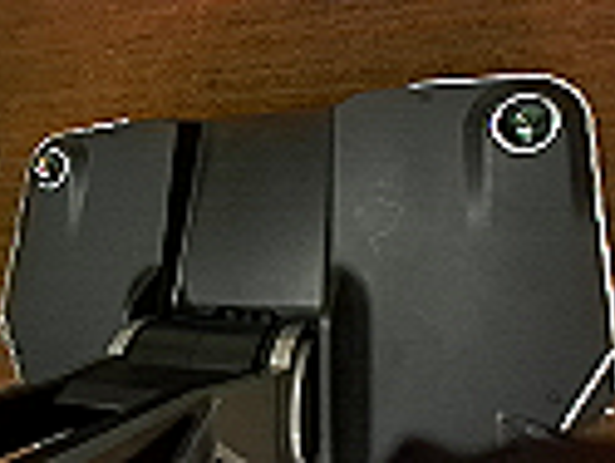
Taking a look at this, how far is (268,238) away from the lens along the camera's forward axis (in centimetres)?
49.2

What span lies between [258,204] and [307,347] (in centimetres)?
19.7

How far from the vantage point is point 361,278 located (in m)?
0.420

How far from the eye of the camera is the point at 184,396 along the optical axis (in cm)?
23.9

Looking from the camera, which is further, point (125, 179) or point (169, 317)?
point (125, 179)

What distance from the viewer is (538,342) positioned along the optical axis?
0.379 metres

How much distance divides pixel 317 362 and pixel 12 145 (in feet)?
2.933

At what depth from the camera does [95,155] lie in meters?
0.547

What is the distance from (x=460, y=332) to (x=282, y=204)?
0.741 ft

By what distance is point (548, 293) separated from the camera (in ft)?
1.260

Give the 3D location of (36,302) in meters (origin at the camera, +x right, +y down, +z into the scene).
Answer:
(-0.329, 0.087, 0.529)

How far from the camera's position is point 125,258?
1.641 feet

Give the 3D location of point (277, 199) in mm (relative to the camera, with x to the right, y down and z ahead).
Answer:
(-34, -36, 504)

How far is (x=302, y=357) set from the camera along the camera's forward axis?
359mm

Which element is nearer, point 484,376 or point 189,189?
point 484,376

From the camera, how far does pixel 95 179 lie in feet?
1.769

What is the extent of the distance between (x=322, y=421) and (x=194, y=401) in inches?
6.51

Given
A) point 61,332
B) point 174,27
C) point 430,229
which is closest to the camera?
point 430,229

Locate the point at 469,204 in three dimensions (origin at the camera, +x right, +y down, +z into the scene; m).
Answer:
(0.147, -0.025, 0.411)

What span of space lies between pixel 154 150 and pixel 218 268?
163 millimetres

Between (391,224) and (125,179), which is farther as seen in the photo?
(125,179)

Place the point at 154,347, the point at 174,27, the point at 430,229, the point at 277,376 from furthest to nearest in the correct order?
the point at 174,27, the point at 430,229, the point at 154,347, the point at 277,376

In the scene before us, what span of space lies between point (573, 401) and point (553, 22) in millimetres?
556
